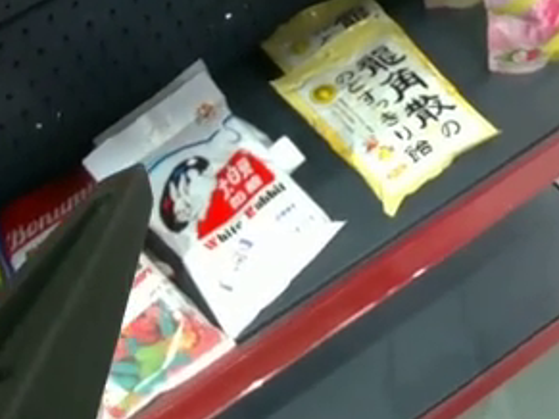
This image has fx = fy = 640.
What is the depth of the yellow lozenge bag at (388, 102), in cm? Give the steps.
Physical size ~ 13.0 cm
Edges: (336, 150), (432, 64)
Size in the image = sqrt((432 - 336)**2 + (150 - 64)**2) = 129 px
Distance = focal length * physical size / size in the image = 640 * 13.0 / 129 = 64.5 cm
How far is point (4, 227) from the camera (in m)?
0.630
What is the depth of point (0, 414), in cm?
7.4
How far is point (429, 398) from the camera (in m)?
0.889
